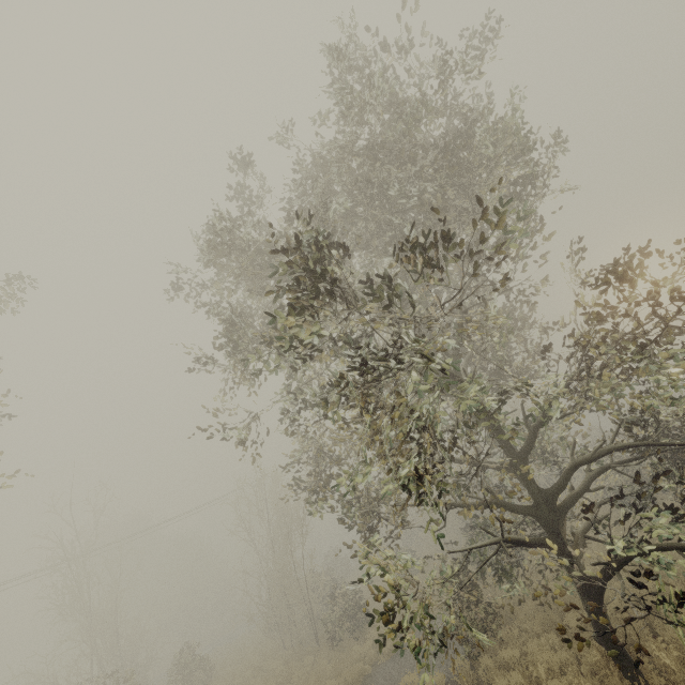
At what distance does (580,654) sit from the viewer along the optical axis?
8.66 metres

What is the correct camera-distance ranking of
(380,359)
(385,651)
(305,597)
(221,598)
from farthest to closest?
(221,598), (305,597), (385,651), (380,359)

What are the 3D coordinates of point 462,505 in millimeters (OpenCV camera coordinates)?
(2764, 3747, 7863)

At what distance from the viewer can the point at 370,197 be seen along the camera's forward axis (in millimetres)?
7957

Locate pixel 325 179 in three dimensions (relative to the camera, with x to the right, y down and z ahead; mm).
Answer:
(-422, -4151, 8711)

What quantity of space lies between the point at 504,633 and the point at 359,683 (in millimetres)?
6295

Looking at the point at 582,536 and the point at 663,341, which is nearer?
the point at 663,341

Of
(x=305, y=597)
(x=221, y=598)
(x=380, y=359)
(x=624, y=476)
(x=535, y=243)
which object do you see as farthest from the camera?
(x=221, y=598)

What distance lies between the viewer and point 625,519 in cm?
618

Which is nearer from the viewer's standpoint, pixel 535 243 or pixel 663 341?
pixel 663 341

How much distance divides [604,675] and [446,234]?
1062 centimetres

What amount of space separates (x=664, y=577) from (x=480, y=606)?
520cm

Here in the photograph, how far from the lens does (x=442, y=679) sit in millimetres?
9875

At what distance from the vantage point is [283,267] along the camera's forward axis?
4.61m

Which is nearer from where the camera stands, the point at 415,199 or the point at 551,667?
the point at 415,199

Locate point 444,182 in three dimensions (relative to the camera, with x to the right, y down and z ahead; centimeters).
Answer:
(221, -346, 740)

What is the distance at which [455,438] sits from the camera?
6.43 m

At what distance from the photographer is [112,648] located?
23484mm
